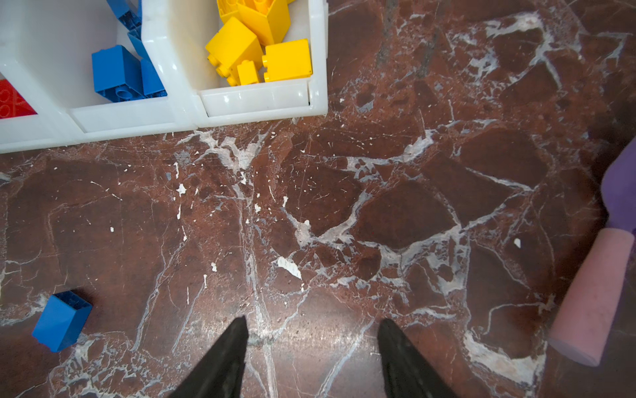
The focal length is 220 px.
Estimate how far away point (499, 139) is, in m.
0.206
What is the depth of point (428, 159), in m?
0.210
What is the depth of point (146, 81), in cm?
22.6
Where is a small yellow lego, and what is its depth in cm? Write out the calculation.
Position in the image: (233, 47)
Endpoints: (217, 71), (254, 33)
Size in pixels = sqrt((254 - 217)^2 + (71 - 33)^2) = 53 px
Real size: about 4.7 cm
Depth = focal length * real size / size in pixels = 220 * 4.7 / 53 = 19.5 cm
